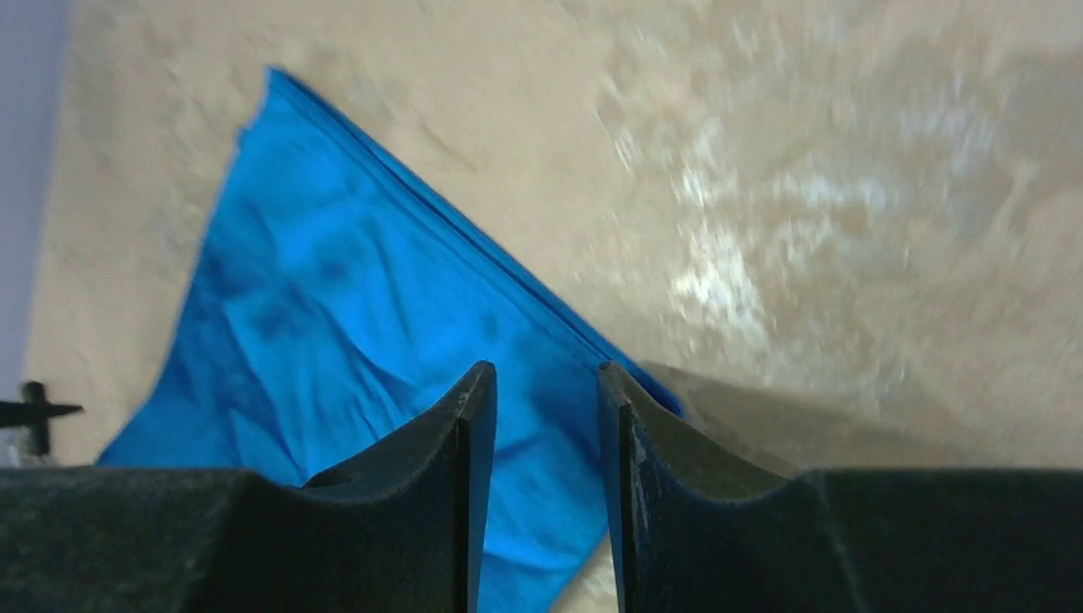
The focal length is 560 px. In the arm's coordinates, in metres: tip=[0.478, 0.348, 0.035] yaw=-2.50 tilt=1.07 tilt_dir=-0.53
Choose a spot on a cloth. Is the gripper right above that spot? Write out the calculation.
Cloth: at (359, 294)
Going straight down, the gripper lands at: (578, 369)
Gap right in the picture: about -0.099 m
Gap up in the picture: about 0.026 m
Picture right, in the arm's axes = (cos(yaw), sin(yaw)) = (cos(-2.50), sin(-2.50)) = (-0.801, -0.598)
Picture up, in the arm's axes = (-sin(yaw), cos(yaw)) = (0.598, -0.801)
Move = gap right * picture right + gap up * picture up = -0.099 * (-0.801, -0.598) + 0.026 * (0.598, -0.801) = (0.095, 0.038) m
New position = tip + move = (0.478, 0.348) + (0.095, 0.038) = (0.573, 0.386) m
Distance to move = sqrt(0.095^2 + 0.038^2) = 0.102 m
Lined up (within 0.02 m)? 0.102 >= 0.02, so no
